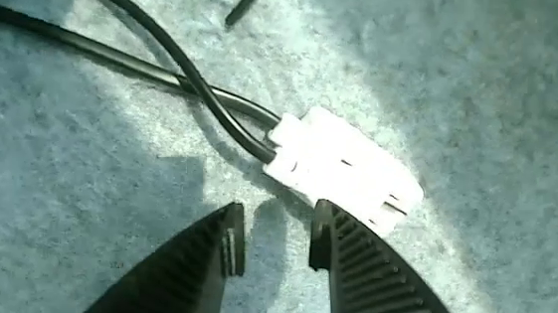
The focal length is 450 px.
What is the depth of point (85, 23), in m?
0.153
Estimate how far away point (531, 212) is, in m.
0.188
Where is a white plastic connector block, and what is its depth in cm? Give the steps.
Pixel: (327, 160)
Edge pixels: (276, 126), (405, 216)
Span in pixels = √((405 − 276)² + (216 − 126)²) = 157 px
Actual span ≈ 5.9 cm
Depth = focal length × actual span / span in pixels = 450 × 5.9 / 157 = 16.9 cm
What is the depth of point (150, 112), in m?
0.165
